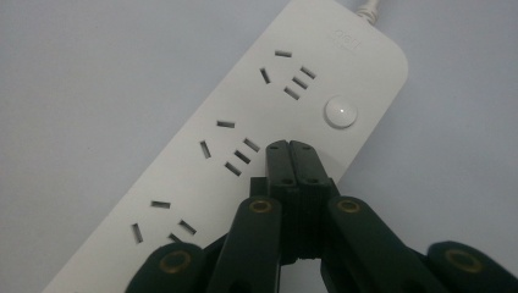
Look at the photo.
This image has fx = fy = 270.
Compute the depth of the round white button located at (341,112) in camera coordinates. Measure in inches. Somewhere near 4.6 in.
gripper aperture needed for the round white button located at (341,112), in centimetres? Around 1.4 cm across.
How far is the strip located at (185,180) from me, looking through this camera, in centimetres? About 10.8 cm.
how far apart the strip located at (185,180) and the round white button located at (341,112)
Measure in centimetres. ~7.2 cm
